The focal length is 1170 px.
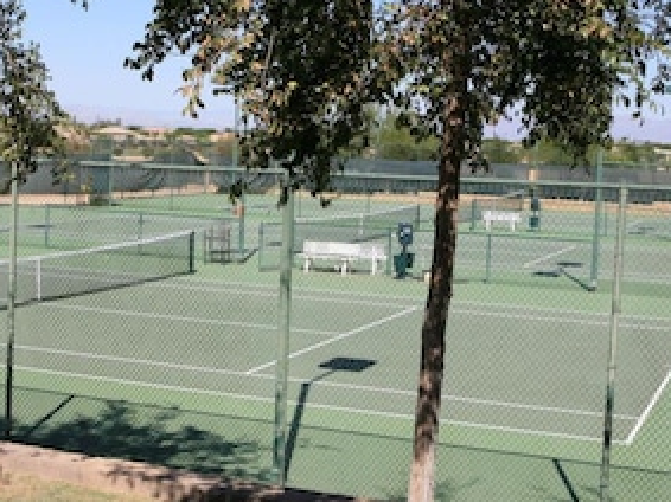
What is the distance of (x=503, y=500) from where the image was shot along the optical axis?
9944 mm

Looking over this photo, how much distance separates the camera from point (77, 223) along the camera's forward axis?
3579 cm

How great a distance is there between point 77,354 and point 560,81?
39.1 ft

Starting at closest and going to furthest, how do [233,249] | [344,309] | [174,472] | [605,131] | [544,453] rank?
[605,131] → [174,472] → [544,453] → [344,309] → [233,249]

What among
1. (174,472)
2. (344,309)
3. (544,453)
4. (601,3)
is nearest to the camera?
(601,3)

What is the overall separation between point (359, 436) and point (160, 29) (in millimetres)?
7075

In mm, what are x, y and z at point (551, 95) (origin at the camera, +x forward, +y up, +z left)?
(5858, 779, -1076)

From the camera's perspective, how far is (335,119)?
223 inches

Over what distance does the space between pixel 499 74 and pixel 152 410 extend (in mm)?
8264

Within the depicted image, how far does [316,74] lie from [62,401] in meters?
8.46

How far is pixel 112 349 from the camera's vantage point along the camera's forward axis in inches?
664

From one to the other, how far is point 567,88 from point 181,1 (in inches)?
76.1

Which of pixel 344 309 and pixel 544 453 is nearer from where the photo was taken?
pixel 544 453

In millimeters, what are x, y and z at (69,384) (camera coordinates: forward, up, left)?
(14292, -1636, 3255)

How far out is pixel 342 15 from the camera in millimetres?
5331

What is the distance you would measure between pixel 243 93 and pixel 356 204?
47252 mm

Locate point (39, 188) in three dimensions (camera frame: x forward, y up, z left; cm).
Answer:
(5377, 292, 1382)

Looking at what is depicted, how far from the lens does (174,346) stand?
1727 cm

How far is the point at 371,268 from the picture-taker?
93.7 feet

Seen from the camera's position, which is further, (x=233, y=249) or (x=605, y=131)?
(x=233, y=249)

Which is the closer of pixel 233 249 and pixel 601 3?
pixel 601 3

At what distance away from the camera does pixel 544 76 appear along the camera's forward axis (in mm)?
5725

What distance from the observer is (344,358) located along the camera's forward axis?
1685 centimetres
